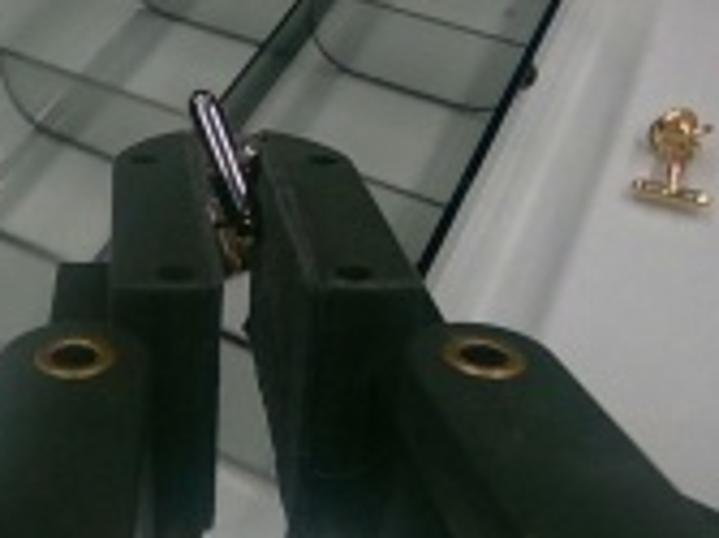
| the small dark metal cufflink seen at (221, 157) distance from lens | 10.4cm |
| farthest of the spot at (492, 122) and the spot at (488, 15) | the spot at (488, 15) |
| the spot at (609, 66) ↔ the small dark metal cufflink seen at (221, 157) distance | 19.7cm |
